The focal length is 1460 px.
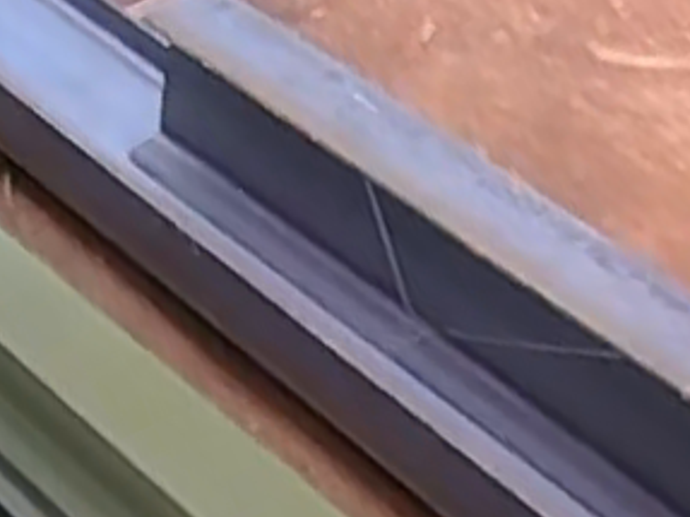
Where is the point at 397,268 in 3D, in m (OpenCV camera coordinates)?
(0.040, 0.007, 1.141)

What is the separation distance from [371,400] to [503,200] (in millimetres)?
193

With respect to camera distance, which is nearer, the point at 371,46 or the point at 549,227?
the point at 549,227

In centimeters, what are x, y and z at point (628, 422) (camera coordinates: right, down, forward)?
(19.7, 11.5, 106.8)

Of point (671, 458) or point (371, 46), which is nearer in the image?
point (671, 458)

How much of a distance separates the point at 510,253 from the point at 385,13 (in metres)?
0.640

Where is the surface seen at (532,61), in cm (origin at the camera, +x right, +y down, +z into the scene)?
(19.2, -20.5, 154.9)

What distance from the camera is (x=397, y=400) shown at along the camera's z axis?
110.6 cm

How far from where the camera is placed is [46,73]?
124.6 cm

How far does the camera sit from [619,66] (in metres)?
1.547

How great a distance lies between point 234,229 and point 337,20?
1.545 feet

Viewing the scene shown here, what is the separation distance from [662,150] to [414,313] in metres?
0.462

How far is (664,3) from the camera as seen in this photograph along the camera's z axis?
1.640 meters

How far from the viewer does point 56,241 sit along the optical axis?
3.953 feet

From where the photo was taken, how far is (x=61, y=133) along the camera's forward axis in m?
1.223

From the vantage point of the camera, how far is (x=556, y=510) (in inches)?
40.97

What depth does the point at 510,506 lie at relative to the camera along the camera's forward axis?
1061mm

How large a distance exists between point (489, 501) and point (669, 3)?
77.1cm

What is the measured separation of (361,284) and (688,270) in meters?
0.388

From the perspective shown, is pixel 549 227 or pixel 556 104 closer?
pixel 549 227

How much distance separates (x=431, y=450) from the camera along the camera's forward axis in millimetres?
1089
